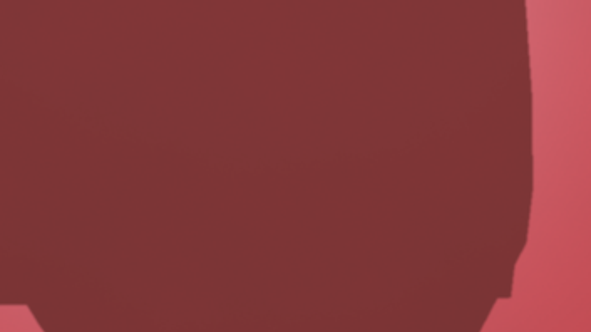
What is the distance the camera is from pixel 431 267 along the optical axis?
18.3cm

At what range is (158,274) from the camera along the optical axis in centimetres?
18.0

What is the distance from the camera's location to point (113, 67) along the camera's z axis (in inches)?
6.48

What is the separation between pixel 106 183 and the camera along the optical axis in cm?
17.2

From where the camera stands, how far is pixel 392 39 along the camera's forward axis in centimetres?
16.6

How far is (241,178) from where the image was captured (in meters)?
0.174

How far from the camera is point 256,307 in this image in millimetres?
184

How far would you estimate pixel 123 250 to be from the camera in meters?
0.178

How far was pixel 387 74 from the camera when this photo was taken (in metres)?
0.169
